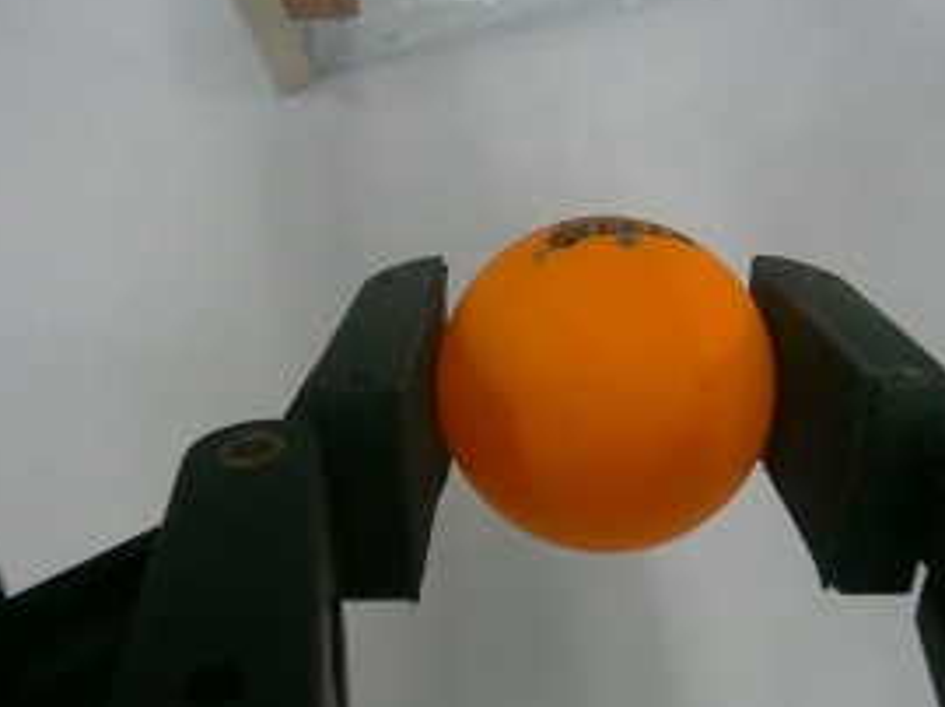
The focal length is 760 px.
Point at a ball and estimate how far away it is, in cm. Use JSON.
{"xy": [603, 358], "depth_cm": 8.7}
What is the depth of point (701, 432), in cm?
8.7
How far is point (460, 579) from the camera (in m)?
0.201
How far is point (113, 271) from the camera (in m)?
0.217
